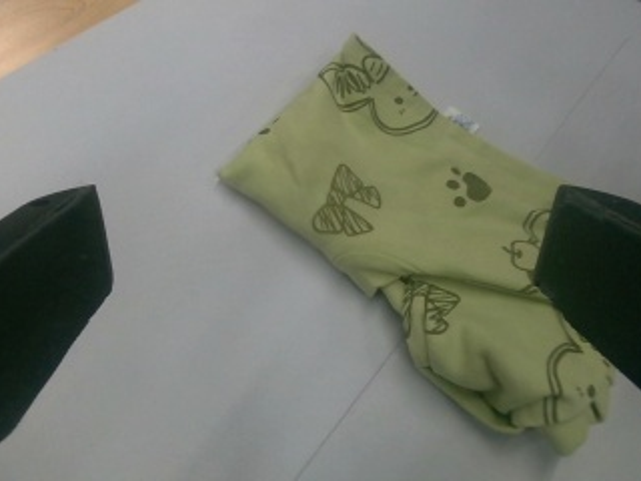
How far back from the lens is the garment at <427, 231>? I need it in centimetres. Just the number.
23.4

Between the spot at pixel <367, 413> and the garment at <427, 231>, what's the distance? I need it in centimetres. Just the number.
9.7

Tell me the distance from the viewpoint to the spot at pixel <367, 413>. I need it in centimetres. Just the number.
21.3

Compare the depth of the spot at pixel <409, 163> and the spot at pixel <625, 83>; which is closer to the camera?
spot at pixel <409, 163>

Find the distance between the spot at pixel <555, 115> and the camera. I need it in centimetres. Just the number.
32.4

